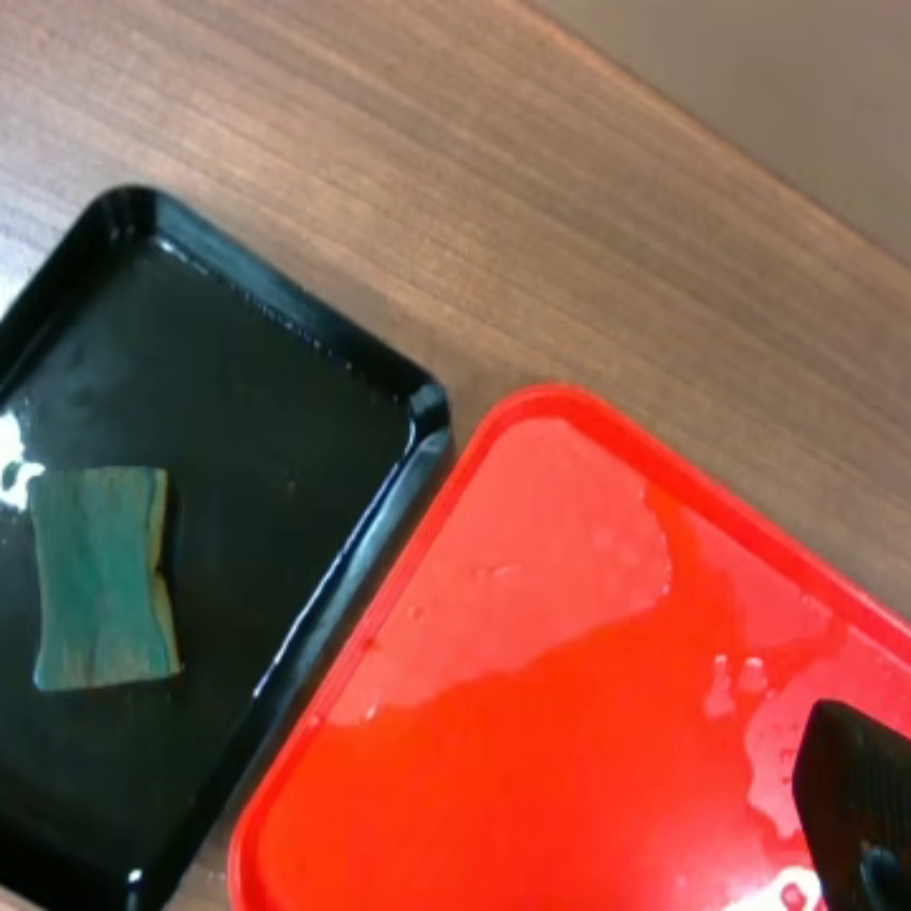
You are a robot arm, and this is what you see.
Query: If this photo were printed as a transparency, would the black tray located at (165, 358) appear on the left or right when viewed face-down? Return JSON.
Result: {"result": "right"}
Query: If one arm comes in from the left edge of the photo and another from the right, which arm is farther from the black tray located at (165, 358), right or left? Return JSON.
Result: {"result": "right"}
